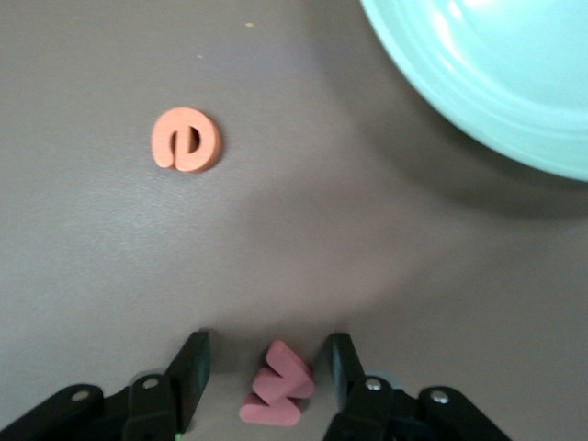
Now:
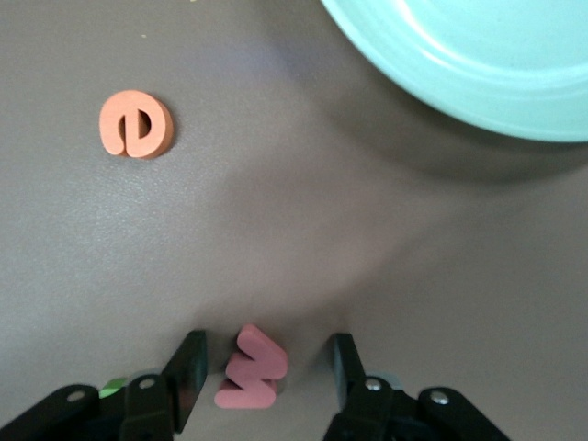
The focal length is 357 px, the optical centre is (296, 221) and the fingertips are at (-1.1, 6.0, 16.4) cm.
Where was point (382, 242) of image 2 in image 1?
[401, 261]
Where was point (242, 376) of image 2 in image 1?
[268, 392]
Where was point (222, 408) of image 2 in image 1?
[246, 422]
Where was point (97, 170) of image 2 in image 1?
[145, 180]
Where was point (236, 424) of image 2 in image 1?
[258, 438]
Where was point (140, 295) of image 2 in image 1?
[174, 303]
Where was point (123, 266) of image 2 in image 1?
[161, 275]
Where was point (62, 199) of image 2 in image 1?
[109, 206]
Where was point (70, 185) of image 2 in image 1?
[118, 192]
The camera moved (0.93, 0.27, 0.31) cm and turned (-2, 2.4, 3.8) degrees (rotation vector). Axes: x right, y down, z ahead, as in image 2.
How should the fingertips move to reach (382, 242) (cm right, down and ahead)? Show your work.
In image 1: (401, 261)
Lens distortion: small
With the camera's turn undone = (401, 261) rotated by (2, -2.4, -3.8) degrees = (387, 242)
Disparity in x = 387 - 382 = 5 px, too small to triangulate
Estimated depth ~ 14.8 cm
Right of the camera = (x - centre x) * depth / focal length = (382 - 296) * 14.8 / 357 = 3.6 cm
Down from the camera = (y - centre y) * depth / focal length = (242 - 221) * 14.8 / 357 = 0.9 cm
Offset = (right, down, depth) - fingertips = (3.6, 0.9, 14.8) - (-1.1, 6.0, 16.4) = (4.7, -5.1, -1.6) cm
Between the fingers? no
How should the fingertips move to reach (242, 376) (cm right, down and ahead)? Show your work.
In image 1: (268, 392)
Lens distortion: small
With the camera's turn undone = (268, 392) rotated by (2, -2.4, -3.8) degrees = (264, 379)
Disparity in x = 264 - 242 = 22 px
Pixels from centre = 264 - 296 = -32 px
Depth = (focal length * move right - pixels from centre * move ahead) / disparity = (357 * 0.93 - (-32) * 0.31) / 22 = (332.01 - (-9.92)) / 22 = 341.93 / 22 = 15.5 cm
Right of the camera = (x - centre x) * depth / focal length = (242 - 296) * 15.5 / 357 = -2.3 cm
Down from the camera = (y - centre y) * depth / focal length = (376 - 221) * 15.5 / 357 = 6.7 cm
Offset = (right, down, depth) - fingertips = (-2.3, 6.7, 15.5) - (-1.1, 6.0, 16.4) = (-1.2, 0.7, -0.9) cm
Between the fingers? yes
